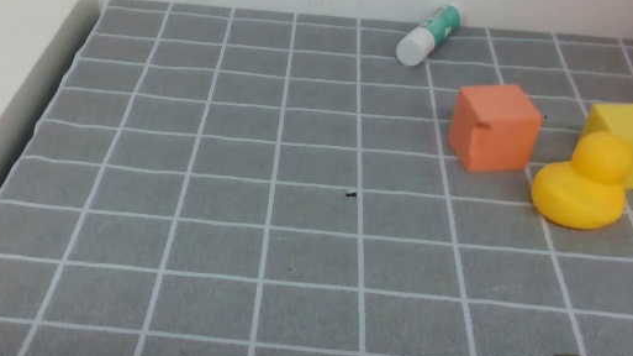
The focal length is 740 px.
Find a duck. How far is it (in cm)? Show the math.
Location: (579, 194)
Opposite edges: (573, 227), (588, 134)
Span in pixels = √((588 − 573)² + (227 − 134)²) = 94 px
Actual span ≈ 5.0 cm
Depth = focal length × actual span ÷ span in pixels = 740 × 5.0 ÷ 94 = 39.4 cm
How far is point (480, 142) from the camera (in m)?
0.429
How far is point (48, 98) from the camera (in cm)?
50.9
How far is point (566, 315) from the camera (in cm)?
35.6
